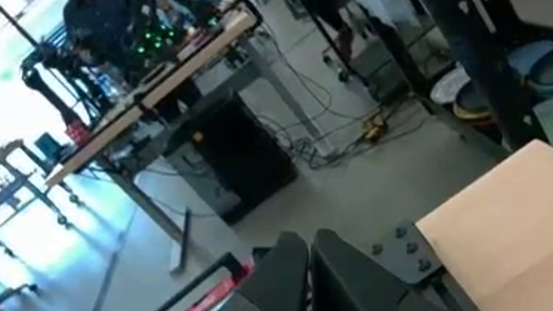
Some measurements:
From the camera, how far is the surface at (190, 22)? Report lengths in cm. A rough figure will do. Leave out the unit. 252
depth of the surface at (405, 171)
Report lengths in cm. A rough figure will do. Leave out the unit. 190
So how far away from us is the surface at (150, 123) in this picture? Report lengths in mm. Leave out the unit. 2344
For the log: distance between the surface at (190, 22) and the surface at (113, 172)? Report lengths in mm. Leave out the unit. 868
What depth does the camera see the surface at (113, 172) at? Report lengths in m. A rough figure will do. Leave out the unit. 2.46
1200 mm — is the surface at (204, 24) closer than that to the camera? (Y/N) N
